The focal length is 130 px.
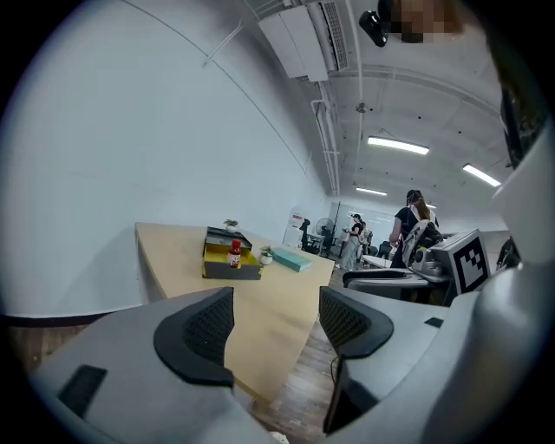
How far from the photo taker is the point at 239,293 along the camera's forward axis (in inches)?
13.09

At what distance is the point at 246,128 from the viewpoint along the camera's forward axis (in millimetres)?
1208

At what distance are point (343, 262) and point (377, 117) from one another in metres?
3.961

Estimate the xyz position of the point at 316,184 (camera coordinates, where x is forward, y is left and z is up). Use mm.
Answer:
(3874, -1200, 1193)

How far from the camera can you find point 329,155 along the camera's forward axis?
285.9 cm

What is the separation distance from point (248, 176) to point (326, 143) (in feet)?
6.695

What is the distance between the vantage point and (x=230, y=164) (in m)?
1.173

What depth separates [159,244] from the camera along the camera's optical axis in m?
0.448

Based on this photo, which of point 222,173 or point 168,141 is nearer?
point 168,141

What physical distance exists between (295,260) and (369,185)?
5906 mm

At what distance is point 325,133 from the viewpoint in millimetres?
2164

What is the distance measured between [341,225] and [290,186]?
375.2cm

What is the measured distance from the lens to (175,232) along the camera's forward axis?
0.664 meters

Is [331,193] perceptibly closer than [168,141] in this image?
No

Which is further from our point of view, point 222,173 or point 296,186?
point 296,186

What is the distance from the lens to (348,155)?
4038 mm

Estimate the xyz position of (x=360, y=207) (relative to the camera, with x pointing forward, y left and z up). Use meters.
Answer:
(4.934, -3.429, 0.630)

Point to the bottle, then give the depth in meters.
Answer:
(233, 254), 0.448 meters

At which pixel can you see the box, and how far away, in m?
(218,269), 0.367 m
